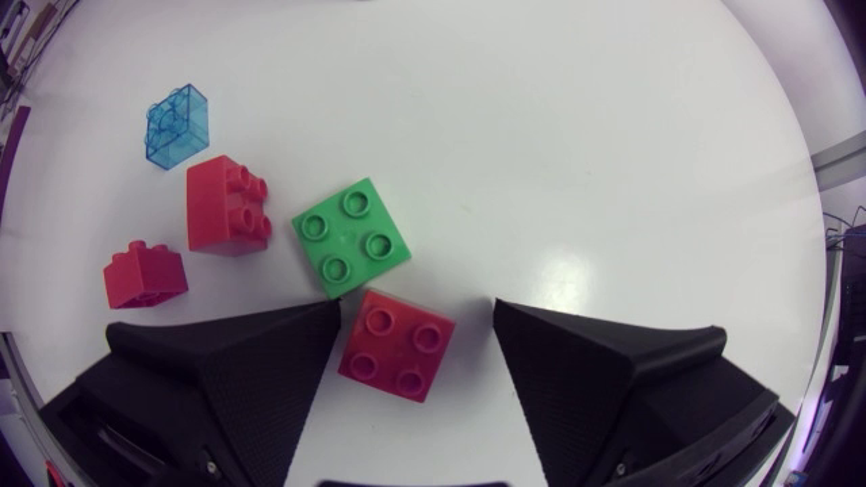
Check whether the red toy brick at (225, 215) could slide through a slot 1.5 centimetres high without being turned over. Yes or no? No.
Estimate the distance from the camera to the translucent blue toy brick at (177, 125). 10.5 centimetres from the camera.
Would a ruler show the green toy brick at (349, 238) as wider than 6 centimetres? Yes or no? No.
